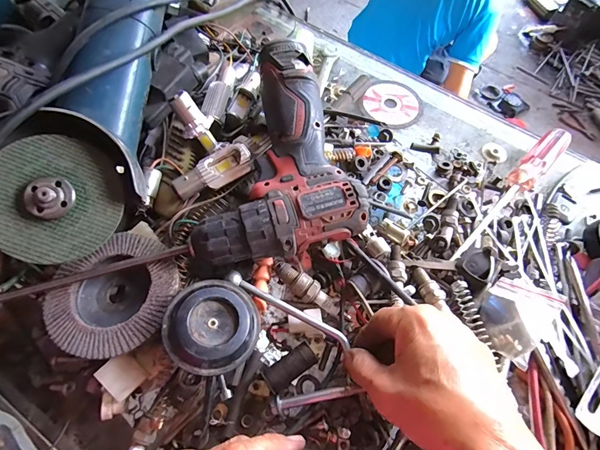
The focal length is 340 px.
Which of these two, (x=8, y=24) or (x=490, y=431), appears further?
(x=8, y=24)

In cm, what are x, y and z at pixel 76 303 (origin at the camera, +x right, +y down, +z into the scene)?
(-17.2, 6.1, 26.4)

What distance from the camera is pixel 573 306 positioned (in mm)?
289

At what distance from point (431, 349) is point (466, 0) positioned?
1.339m

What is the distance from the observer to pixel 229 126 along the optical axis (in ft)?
1.150

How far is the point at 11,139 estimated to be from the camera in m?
0.229

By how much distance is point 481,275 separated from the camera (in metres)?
0.287

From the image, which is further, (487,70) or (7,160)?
(487,70)

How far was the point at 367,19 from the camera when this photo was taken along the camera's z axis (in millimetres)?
1335

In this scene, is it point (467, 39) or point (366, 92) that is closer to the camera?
point (366, 92)

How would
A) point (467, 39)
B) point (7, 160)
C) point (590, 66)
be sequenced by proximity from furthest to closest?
point (590, 66)
point (467, 39)
point (7, 160)

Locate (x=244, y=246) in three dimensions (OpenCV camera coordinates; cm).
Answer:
(-4.3, 1.7, 26.4)

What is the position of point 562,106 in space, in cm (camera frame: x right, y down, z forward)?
(147.1, -66.2, 191.8)

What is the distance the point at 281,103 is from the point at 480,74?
2.118 meters

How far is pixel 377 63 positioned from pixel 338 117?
12.2 cm

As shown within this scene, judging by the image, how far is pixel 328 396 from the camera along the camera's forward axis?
10.14 inches

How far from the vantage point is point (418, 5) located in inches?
47.20

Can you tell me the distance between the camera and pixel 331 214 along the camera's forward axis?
26.8 centimetres

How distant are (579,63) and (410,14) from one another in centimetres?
151.1

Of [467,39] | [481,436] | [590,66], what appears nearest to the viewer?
[481,436]

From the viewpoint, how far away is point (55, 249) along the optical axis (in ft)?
0.760

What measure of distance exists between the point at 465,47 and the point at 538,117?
933 mm

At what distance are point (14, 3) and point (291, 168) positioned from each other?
0.376m
